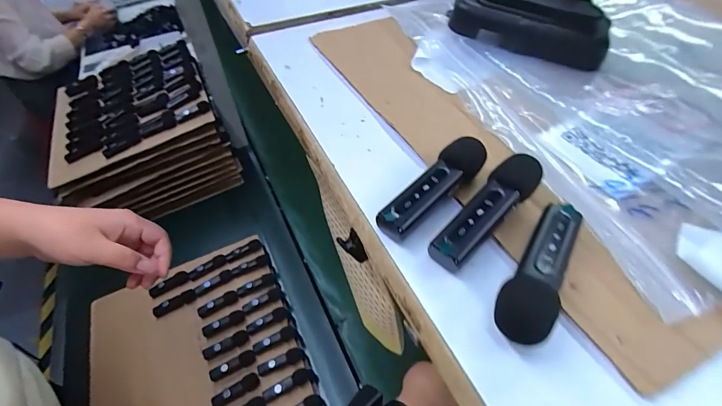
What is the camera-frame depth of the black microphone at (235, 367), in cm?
53.8
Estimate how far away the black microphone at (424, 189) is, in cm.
16.9
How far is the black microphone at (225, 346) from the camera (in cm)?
55.9
